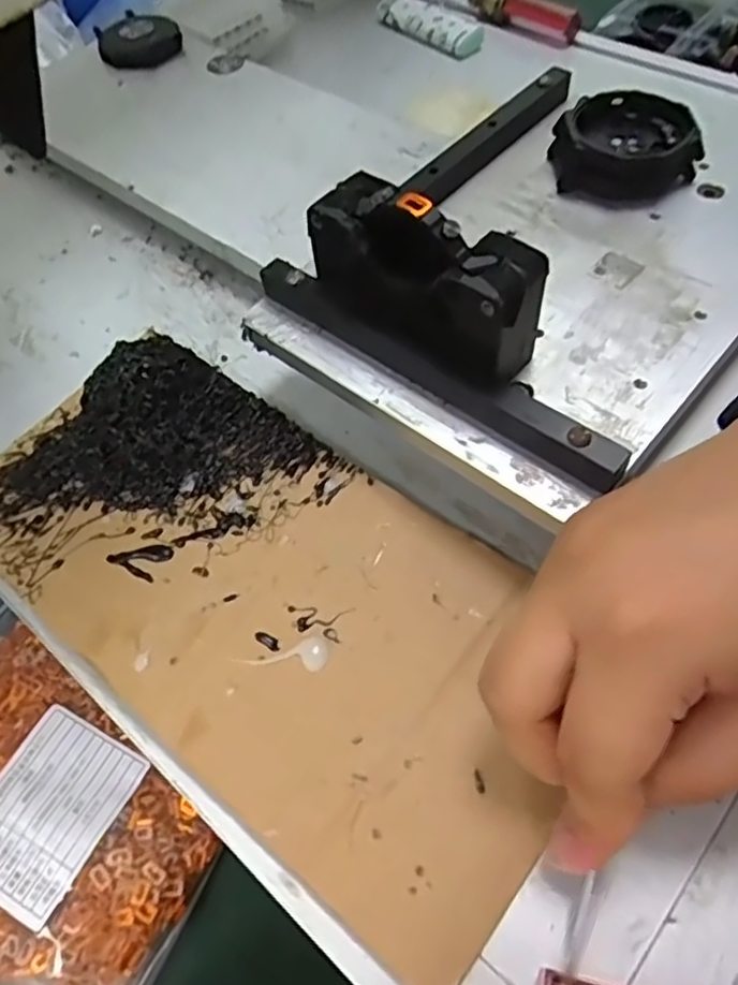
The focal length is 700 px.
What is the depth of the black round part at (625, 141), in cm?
28.4
